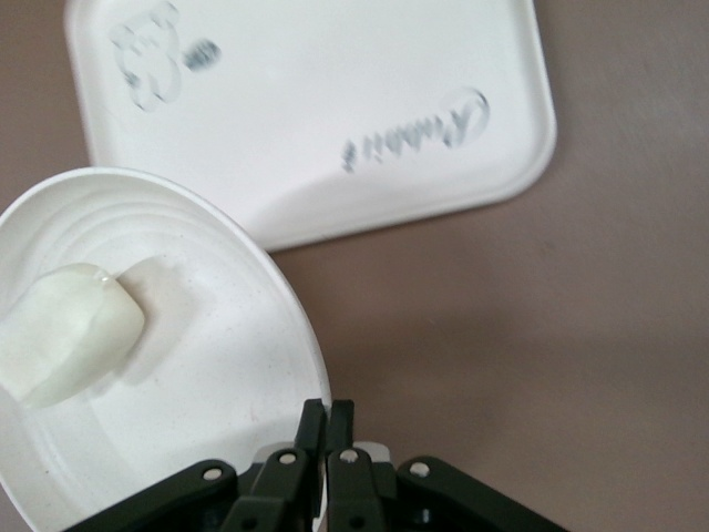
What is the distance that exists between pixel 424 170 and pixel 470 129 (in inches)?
1.25

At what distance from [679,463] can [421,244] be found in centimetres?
16.7

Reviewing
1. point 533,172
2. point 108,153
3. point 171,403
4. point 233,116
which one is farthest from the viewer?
point 108,153

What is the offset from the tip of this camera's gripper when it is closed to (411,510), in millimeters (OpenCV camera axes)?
(24, 0, -58)

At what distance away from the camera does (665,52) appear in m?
0.200

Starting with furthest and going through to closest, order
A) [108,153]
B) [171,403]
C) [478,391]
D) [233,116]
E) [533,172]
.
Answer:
[108,153]
[233,116]
[478,391]
[533,172]
[171,403]

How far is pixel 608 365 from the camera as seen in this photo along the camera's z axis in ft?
0.707

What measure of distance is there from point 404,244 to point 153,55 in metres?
0.225

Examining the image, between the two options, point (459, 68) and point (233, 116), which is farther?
point (233, 116)

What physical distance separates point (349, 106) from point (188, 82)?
4.76 inches

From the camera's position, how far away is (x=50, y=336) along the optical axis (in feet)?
0.572

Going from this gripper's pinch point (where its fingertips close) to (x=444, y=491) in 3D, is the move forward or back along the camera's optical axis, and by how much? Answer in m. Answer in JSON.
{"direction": "back", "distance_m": 0.064}

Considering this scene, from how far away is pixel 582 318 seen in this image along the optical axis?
0.218 meters

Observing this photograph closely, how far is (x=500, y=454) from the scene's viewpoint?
23.6 centimetres

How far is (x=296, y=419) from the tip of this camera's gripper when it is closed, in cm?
1.9

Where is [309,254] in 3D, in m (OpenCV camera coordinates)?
(-0.030, -0.008, 0.269)

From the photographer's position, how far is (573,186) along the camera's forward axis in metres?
0.216

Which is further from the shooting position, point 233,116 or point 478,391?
point 233,116

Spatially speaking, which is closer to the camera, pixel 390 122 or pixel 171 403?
pixel 171 403

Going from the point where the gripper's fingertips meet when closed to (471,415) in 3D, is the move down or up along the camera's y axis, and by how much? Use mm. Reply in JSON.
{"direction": "down", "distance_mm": 23}

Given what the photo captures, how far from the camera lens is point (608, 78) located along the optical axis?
20.8 centimetres

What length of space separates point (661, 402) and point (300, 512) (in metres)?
0.193

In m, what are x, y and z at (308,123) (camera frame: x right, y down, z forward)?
(-0.030, -0.088, 0.261)

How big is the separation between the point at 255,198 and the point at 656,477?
26.9 centimetres

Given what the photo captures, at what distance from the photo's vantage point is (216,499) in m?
0.104

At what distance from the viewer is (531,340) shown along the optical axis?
22.7 cm

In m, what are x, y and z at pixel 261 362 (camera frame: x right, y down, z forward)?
(-0.040, 0.040, 0.178)
